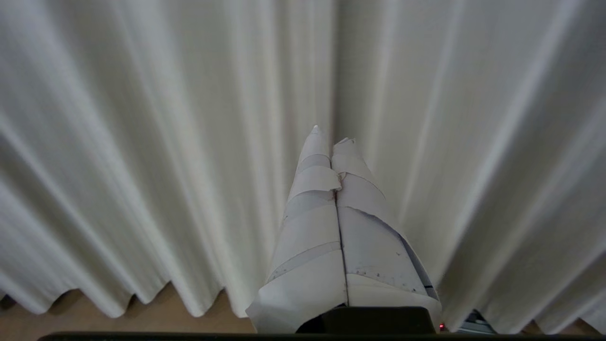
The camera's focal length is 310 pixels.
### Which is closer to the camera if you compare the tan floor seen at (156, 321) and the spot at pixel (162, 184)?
the spot at pixel (162, 184)

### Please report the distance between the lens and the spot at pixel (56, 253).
around 87 cm

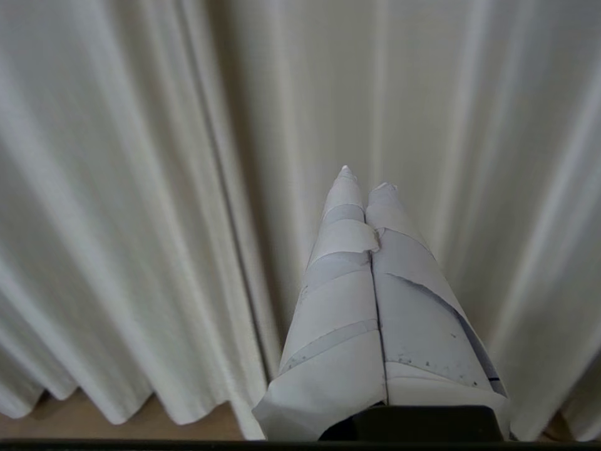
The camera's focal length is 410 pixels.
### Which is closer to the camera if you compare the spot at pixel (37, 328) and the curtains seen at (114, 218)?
the curtains seen at (114, 218)

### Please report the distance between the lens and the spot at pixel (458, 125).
around 52 cm

